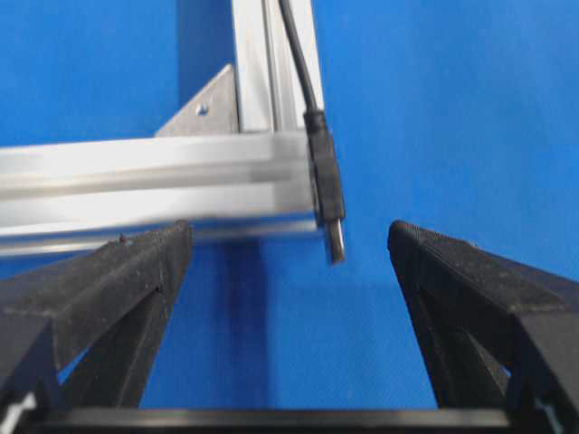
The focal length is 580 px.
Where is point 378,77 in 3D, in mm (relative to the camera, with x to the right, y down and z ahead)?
(41, -57, 240)

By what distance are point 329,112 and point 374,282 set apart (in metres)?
0.072

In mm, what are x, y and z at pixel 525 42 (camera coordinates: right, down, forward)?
(108, -75, 252)

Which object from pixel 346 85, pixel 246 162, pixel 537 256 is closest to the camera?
pixel 246 162

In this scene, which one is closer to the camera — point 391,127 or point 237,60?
point 237,60

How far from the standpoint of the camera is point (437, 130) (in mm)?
233

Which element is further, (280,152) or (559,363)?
(280,152)

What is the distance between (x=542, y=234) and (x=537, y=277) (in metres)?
0.133

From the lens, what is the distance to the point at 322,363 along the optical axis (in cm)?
19.8

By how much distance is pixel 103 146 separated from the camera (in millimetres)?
189

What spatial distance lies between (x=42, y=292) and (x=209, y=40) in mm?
175

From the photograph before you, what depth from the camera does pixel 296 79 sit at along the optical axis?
0.207 meters

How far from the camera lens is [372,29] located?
24.9 cm

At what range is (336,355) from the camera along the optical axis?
199 mm

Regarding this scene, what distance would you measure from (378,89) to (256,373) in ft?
0.407

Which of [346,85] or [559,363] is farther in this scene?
[346,85]

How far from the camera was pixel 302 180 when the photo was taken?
0.626 feet

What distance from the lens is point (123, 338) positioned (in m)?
0.123

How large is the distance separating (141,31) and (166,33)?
0.011 m

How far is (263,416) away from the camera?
0.223 feet

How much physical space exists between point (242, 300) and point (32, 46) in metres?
0.137

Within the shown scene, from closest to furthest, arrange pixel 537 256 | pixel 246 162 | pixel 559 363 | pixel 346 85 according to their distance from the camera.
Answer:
1. pixel 559 363
2. pixel 246 162
3. pixel 537 256
4. pixel 346 85

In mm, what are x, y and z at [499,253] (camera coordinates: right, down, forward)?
(83, 15, 216)
